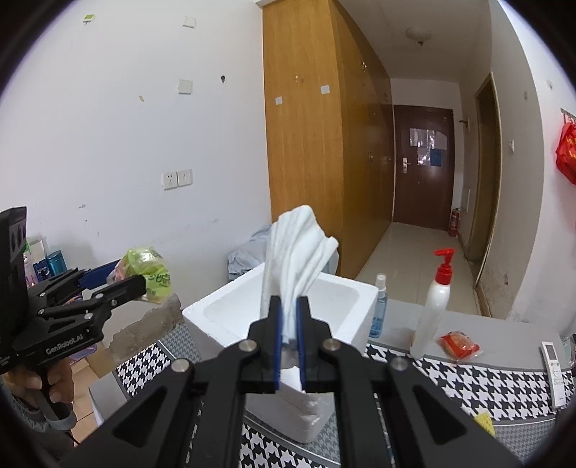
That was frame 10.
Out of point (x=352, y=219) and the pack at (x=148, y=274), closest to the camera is the pack at (x=148, y=274).
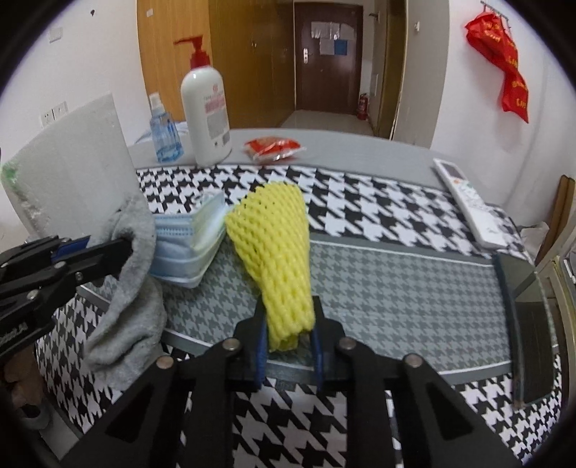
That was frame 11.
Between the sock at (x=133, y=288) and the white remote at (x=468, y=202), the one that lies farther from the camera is the white remote.
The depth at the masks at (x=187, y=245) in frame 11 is 123 mm.
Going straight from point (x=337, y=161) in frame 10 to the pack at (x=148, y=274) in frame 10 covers 1326 mm.
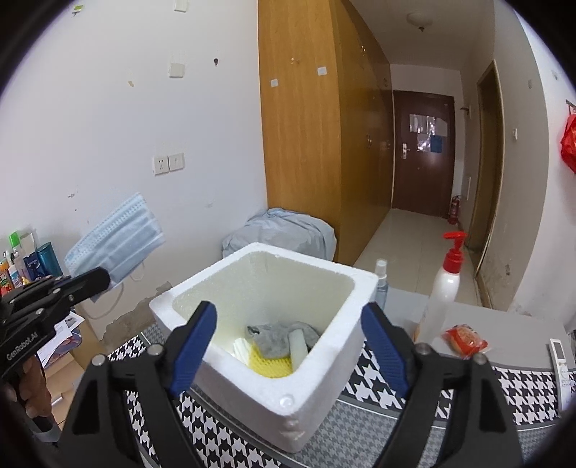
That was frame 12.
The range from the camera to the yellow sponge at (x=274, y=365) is 259 mm.
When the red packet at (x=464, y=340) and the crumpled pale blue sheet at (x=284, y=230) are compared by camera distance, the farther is the crumpled pale blue sheet.
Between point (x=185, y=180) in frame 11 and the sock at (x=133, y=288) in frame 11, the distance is 221 mm.
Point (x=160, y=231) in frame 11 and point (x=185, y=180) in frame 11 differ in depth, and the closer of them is point (x=160, y=231) in frame 11.
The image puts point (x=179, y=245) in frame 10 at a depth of 1106 mm.
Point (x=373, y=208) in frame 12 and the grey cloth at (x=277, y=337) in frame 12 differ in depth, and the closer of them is the grey cloth at (x=277, y=337) in frame 12.
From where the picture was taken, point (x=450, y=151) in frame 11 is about 906 mm away.
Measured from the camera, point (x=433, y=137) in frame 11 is 893 mm away.
